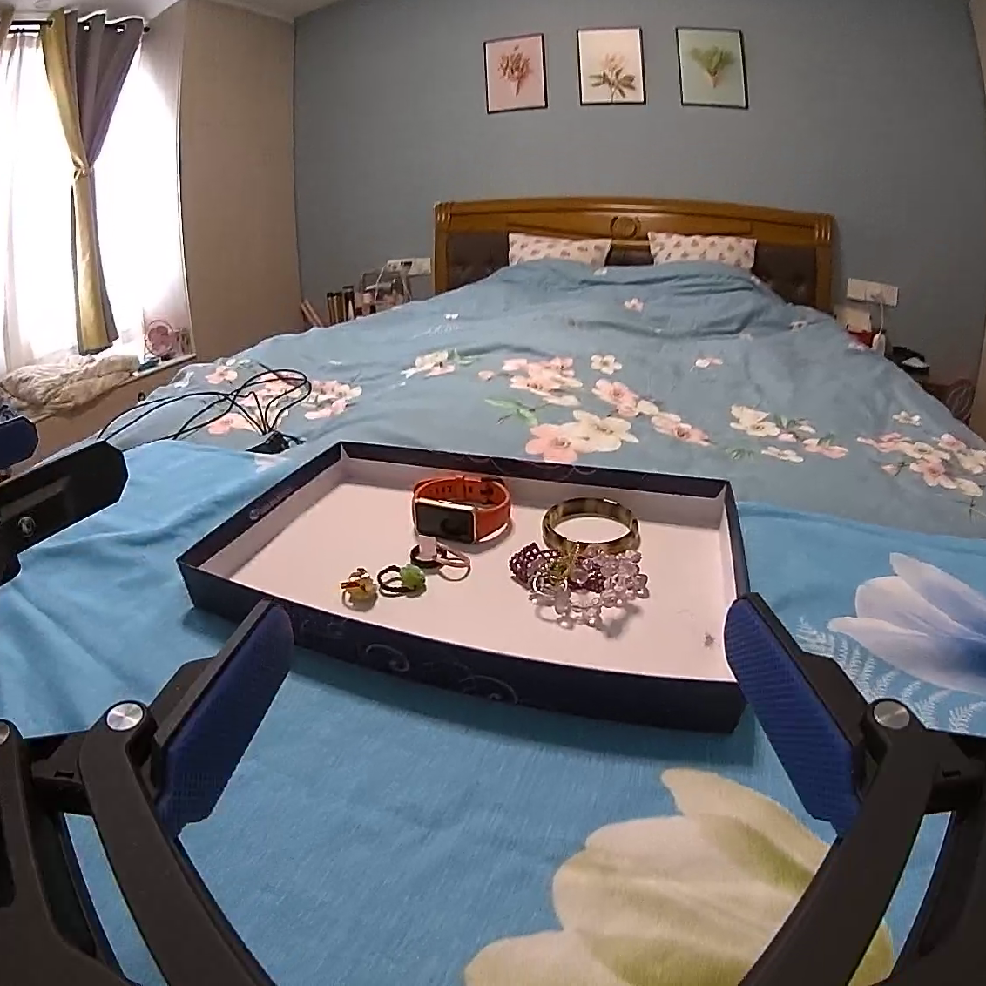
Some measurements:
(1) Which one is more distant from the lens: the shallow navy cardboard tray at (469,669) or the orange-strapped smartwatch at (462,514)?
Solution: orange-strapped smartwatch
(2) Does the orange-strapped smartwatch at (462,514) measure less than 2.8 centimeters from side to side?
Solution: no
